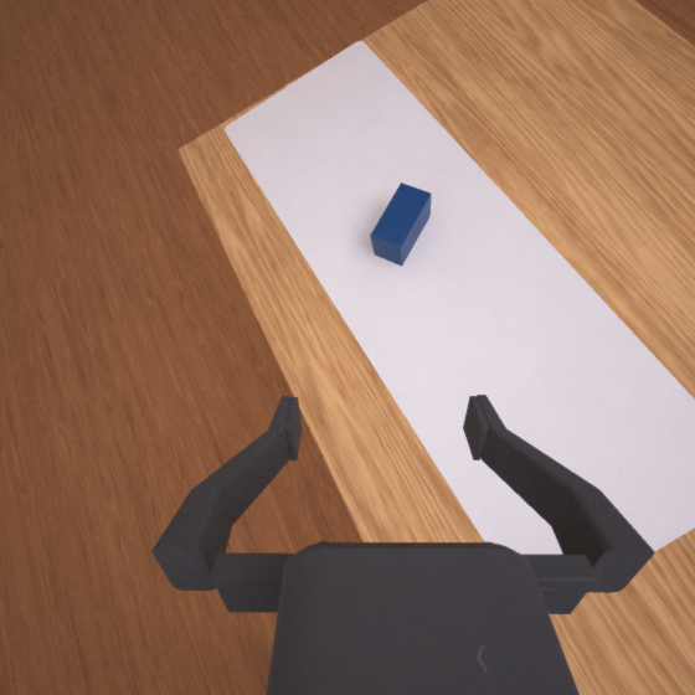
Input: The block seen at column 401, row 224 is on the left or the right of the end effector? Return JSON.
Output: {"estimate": "right"}
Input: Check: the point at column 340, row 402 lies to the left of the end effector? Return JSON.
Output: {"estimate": true}
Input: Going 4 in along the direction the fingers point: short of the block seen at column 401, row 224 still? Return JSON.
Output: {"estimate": true}
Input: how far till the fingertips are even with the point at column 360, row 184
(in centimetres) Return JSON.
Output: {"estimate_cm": 35.9}
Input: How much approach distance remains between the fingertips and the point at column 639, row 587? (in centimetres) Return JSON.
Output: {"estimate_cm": 3.3}
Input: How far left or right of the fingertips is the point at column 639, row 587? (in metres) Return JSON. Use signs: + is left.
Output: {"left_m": -0.215}
